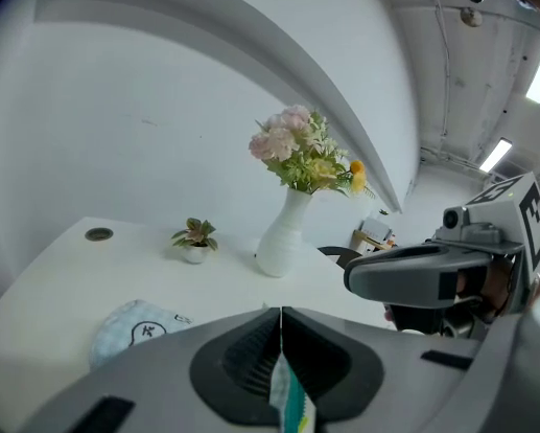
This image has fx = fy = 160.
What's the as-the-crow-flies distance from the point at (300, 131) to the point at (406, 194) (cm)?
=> 415.2 cm.
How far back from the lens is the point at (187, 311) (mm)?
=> 192 mm.
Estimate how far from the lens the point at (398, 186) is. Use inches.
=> 77.9 in.
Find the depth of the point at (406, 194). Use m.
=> 2.929 m.
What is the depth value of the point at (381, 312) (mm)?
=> 302 mm.
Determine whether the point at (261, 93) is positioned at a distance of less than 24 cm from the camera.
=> No.
